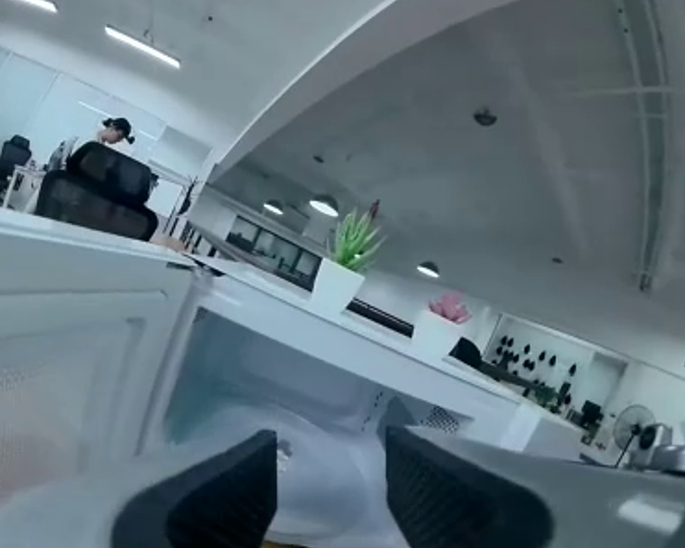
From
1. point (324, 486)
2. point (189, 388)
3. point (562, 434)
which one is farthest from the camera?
point (189, 388)

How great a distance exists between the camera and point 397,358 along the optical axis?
22.5 centimetres

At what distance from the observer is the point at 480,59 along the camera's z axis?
1730mm

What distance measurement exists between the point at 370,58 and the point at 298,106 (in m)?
0.883

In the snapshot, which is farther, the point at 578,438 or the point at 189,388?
the point at 189,388

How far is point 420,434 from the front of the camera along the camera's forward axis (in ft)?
0.280

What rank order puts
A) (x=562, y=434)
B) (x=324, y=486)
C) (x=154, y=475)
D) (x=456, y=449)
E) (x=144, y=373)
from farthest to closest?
(x=324, y=486)
(x=562, y=434)
(x=144, y=373)
(x=456, y=449)
(x=154, y=475)

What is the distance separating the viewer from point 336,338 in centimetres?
21.6

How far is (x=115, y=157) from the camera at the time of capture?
0.867 meters

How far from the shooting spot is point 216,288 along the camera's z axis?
0.201 meters

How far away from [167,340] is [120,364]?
0.142ft

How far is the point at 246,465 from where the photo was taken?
2.65 inches

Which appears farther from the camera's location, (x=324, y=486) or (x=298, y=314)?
(x=324, y=486)

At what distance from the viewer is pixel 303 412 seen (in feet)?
1.521

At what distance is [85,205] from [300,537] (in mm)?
1220

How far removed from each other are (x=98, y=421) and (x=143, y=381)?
0.140 ft

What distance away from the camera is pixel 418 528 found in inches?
2.61

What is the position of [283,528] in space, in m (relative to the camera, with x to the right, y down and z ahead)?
(-0.059, 0.256, 0.212)

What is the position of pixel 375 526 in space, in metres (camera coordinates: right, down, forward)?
(0.040, 0.287, 0.243)

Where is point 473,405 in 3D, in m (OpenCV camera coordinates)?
(0.128, 0.126, 0.238)

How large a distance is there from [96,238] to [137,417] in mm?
158

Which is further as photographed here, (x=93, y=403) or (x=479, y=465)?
(x=93, y=403)

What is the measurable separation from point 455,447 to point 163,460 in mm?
84
